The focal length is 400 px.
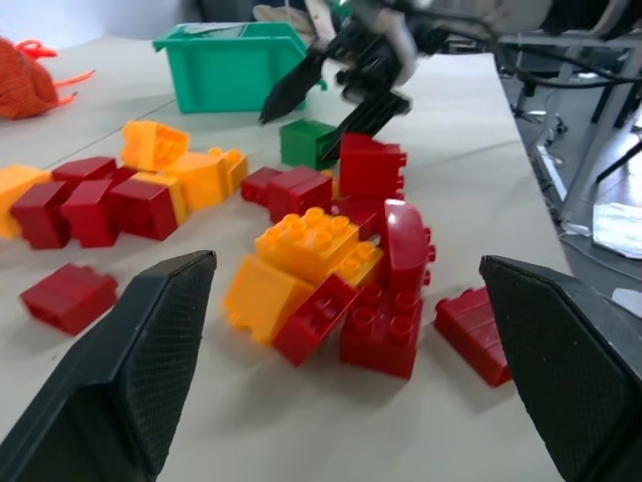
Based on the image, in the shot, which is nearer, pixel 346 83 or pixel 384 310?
pixel 384 310

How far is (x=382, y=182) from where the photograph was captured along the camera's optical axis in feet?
0.85

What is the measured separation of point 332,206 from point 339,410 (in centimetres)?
12.8

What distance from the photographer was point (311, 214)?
209mm

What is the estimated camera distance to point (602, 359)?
6.1 cm

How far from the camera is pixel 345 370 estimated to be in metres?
0.18

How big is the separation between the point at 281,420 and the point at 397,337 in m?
0.06

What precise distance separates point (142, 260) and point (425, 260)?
6.49 inches

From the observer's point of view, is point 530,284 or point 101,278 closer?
point 530,284

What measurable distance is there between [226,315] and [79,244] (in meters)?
0.12

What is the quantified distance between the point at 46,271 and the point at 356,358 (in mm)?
189

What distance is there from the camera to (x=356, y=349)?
0.558ft

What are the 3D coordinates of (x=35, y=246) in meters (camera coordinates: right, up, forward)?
(-0.178, -0.003, 0.245)

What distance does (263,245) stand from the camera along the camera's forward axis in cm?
20.1

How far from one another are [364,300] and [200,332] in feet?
0.32

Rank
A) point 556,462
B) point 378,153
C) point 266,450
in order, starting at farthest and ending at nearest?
point 378,153 → point 266,450 → point 556,462

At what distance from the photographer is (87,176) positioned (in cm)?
25.8

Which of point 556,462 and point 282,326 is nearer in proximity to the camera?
point 556,462

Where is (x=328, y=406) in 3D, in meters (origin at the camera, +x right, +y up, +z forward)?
(0.003, -0.068, 0.163)

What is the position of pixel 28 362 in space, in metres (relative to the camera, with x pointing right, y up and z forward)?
(-0.131, -0.054, 0.175)

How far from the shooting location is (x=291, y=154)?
1.070 ft

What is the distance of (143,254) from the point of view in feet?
0.79

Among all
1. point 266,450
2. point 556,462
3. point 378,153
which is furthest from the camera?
point 378,153
